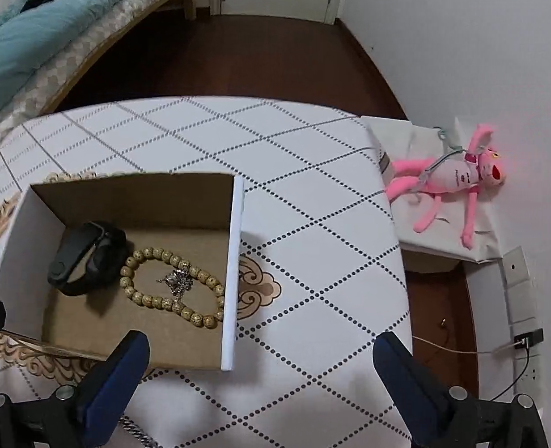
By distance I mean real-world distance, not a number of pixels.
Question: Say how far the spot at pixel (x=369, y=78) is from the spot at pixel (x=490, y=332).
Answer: 50.7 inches

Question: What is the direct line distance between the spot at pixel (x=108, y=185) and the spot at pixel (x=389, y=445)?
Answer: 11.4 inches

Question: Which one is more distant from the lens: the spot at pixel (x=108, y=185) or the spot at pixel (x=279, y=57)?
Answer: the spot at pixel (x=279, y=57)

